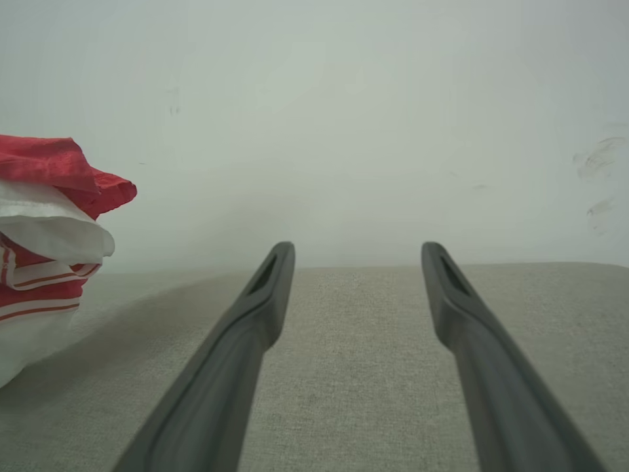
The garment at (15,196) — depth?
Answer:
About 0.250 m.
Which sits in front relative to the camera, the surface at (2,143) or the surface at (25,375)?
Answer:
The surface at (2,143).
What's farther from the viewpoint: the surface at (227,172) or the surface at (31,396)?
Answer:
The surface at (227,172).
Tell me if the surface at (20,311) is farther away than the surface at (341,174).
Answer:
No.
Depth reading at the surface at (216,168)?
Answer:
About 0.634 m.
